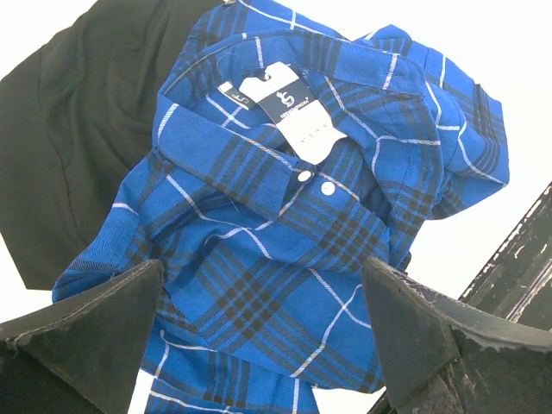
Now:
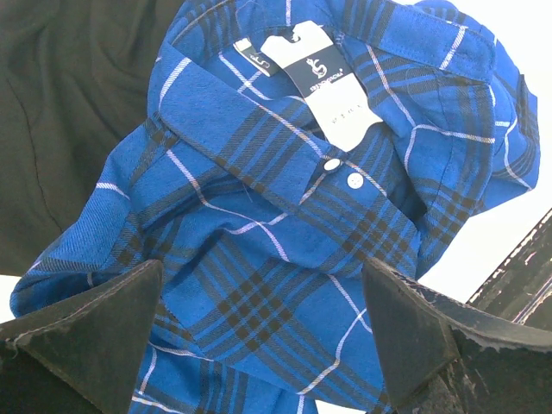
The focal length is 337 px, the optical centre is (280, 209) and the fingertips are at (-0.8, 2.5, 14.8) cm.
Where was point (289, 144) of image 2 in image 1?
[264, 162]
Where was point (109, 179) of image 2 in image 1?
[122, 200]
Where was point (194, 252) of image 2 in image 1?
[192, 255]
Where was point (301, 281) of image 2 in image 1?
[288, 277]
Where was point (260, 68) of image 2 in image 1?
[241, 104]
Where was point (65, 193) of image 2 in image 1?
[92, 218]
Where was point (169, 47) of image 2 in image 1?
[161, 97]
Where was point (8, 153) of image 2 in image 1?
[48, 190]
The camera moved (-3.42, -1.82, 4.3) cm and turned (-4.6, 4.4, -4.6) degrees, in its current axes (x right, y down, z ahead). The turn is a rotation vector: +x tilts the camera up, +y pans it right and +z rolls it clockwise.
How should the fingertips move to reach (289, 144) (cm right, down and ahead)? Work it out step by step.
Match in image 1: (264, 162)
Lens distortion: small
With the camera's turn undone = (264, 162) rotated by (4.6, -4.4, 4.6) degrees = (243, 131)
Parallax in x = 243 - 289 = -46 px
Pixels from centre = 243 - 280 = -37 px
Depth = (focal length * move right - pixels from centre * move ahead) / parallax = (337 * (-3.42) - (-37) * 4.3) / (-46) = (-1152.54 - (-159.1)) / (-46) = -993.44 / (-46) = 21.6 cm
Right of the camera = (x - centre x) * depth / focal length = (289 - 280) * 21.6 / 337 = 0.6 cm
Down from the camera = (y - centre y) * depth / focal length = (144 - 209) * 21.6 / 337 = -4.2 cm
From the fingertips = (right, down, depth) - fingertips = (0.6, -4.2, 21.6) - (-0.8, 2.5, 14.8) = (1.4, -6.7, 6.8) cm
Between the fingers? no
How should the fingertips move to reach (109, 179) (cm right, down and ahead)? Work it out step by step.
Match in image 1: (122, 200)
Lens distortion: small
With the camera's turn undone = (122, 200) rotated by (4.6, -4.4, 4.6) degrees = (90, 158)
Parallax in y = 158 - 179 = -21 px
Pixels from centre = 158 - 209 = -51 px
Depth = (focal length * move down - pixels from centre * move ahead) / parallax = (337 * (-1.82) - (-51) * 4.3) / (-21) = (-613.34 - (-219.3)) / (-21) = -394.04 / (-21) = 18.8 cm
Right of the camera ≈ -9.7 cm
Down from the camera ≈ -1.7 cm
From the fingertips = (right, down, depth) - fingertips = (-9.7, -1.7, 18.8) - (-0.8, 2.5, 14.8) = (-8.9, -4.2, 4.0) cm
Between the fingers? no
